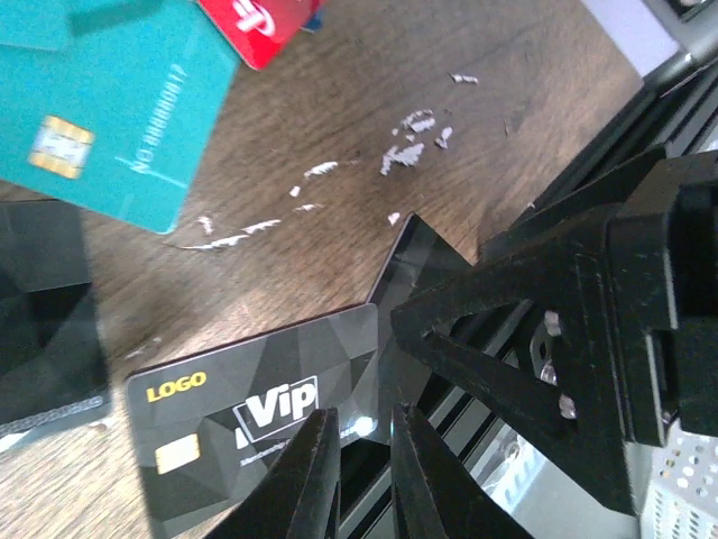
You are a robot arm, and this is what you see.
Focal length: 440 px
Between the surface at 475,230 and the surface at 488,385, the one that comes first in depth is the surface at 488,385.
Of the surface at 616,229 and the surface at 54,467, the more remote from the camera is the surface at 54,467.
The surface at 319,129 lies at roughly one hundred thirty-three millimetres from the camera.
In terms of distance to the camera, between the surface at 443,419 and the surface at 91,113 the larger belongs to the surface at 443,419.
